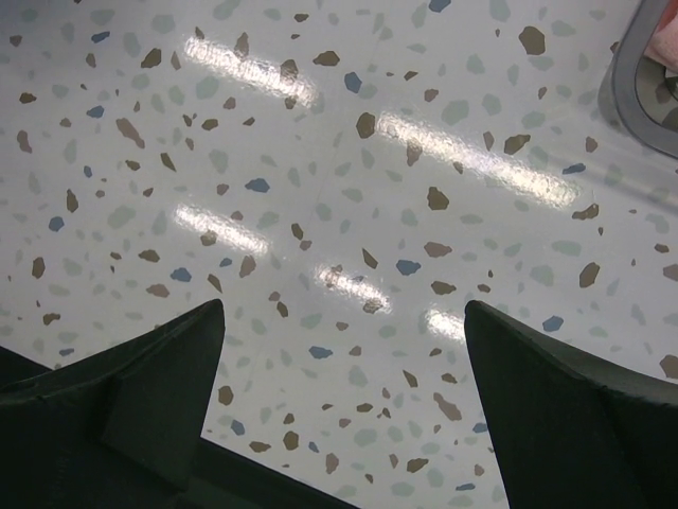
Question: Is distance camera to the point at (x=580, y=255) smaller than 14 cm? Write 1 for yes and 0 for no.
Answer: 0

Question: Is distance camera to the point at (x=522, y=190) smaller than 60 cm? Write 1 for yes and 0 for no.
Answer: 1

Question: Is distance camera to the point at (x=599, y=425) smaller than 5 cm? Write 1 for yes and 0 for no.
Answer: 0

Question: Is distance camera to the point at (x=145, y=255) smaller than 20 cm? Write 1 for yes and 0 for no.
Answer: 0

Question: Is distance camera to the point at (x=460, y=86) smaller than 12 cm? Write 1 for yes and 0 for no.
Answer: 0

